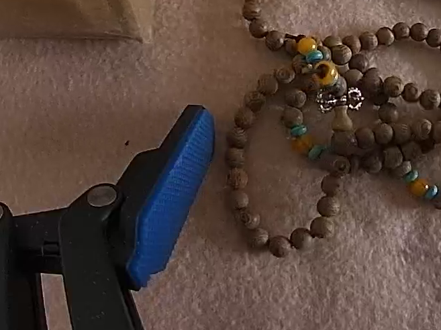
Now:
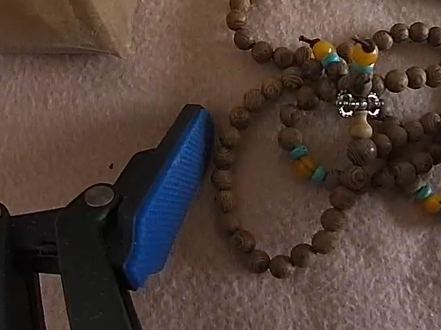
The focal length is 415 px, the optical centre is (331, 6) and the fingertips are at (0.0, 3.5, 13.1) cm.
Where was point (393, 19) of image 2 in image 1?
[392, 14]
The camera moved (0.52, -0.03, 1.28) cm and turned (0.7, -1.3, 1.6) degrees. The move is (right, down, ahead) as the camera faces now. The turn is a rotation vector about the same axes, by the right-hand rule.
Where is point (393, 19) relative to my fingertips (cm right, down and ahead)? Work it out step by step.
Same point in image 1: (392, 14)
Lens distortion: small
Corrected for the turn = (392, 14) rotated by (-0.7, 1.3, -1.6) degrees = (402, 17)
Shift in x = 402 - 393 = 9 px, too small to triangulate
Depth: about 13.9 cm
Right of the camera = (x - centre x) * depth / focal length = (393 - 331) * 13.9 / 415 = 2.1 cm
Down from the camera = (y - centre y) * depth / focal length = (19 - 6) * 13.9 / 415 = 0.4 cm
Offset = (right, down, depth) - fingertips = (2.1, 0.4, 13.9) - (0.0, 3.5, 13.1) = (2.1, -3.1, 0.8) cm
Would the fingertips close on that exact spot? no
